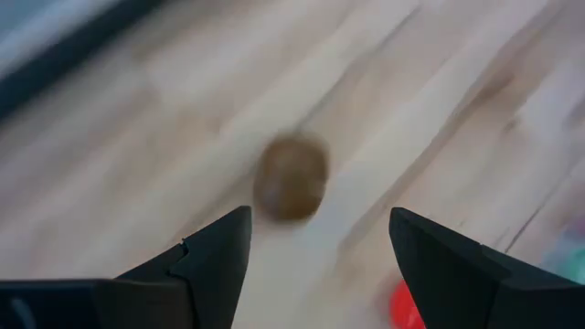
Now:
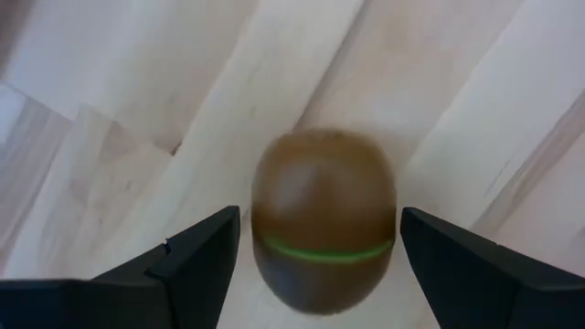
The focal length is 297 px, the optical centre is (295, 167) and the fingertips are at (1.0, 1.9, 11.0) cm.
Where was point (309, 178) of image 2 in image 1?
[284, 174]
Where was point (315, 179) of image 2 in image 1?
[288, 174]
